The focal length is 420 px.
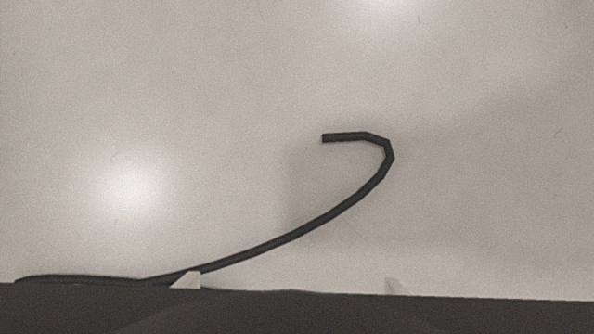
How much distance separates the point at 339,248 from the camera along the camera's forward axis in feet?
0.761

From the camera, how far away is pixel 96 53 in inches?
8.67

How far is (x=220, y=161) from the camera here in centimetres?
22.7

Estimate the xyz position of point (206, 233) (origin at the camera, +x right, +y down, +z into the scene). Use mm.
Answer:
(-49, 36, 229)

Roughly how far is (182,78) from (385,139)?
0.111 m

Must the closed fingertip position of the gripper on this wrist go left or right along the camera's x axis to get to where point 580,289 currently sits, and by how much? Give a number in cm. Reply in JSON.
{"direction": "right", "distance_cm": 16.0}

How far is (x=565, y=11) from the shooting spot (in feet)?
0.739

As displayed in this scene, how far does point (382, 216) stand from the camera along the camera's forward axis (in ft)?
0.759

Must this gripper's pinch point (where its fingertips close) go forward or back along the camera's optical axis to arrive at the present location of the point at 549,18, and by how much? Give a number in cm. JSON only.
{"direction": "forward", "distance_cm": 7.4}

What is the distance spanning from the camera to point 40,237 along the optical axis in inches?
8.94

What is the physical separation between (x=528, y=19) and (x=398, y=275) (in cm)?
15.4

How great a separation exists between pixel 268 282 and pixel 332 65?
0.401 feet

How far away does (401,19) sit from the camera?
0.732 ft

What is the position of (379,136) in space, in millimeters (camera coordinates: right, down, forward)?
(43, -16, 224)

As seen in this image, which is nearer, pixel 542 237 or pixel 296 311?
pixel 296 311

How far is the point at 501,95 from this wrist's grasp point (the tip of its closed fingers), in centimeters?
15.8

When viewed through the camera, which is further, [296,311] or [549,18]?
[549,18]

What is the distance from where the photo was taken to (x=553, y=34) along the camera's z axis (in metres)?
0.226

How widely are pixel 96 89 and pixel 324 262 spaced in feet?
0.497

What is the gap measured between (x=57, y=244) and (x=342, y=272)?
15.5 cm

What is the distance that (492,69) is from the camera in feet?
0.743

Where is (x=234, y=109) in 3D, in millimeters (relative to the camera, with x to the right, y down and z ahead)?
(-33, -30, 225)

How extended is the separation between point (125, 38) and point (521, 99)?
8.33 inches

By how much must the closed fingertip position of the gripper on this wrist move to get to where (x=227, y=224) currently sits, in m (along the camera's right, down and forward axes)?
(-0.036, -0.012, 0.078)

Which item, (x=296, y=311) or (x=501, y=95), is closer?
(x=296, y=311)
